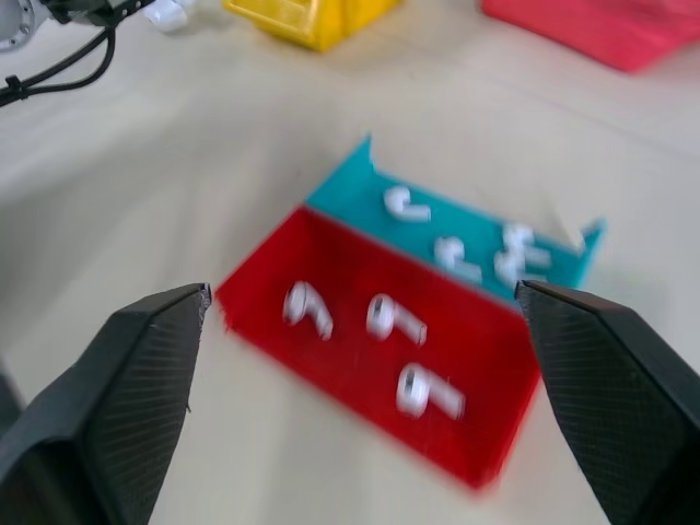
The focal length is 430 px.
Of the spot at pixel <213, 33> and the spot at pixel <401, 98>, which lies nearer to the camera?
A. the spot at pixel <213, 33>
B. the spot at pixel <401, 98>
B. the spot at pixel <401, 98>
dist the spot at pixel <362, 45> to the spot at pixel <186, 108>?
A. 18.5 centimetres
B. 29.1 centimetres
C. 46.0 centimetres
A. 18.5 centimetres
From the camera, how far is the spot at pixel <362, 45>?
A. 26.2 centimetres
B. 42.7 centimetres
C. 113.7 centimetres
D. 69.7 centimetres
B. 42.7 centimetres
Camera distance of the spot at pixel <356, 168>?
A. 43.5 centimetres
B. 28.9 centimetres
B. 28.9 centimetres
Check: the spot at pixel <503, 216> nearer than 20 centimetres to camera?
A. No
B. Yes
A. No
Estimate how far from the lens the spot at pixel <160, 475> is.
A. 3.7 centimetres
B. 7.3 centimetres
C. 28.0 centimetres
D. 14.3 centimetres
B. 7.3 centimetres
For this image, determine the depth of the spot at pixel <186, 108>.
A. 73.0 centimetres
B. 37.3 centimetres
B. 37.3 centimetres
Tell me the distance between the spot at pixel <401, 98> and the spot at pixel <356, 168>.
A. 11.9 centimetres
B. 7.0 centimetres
A. 11.9 centimetres
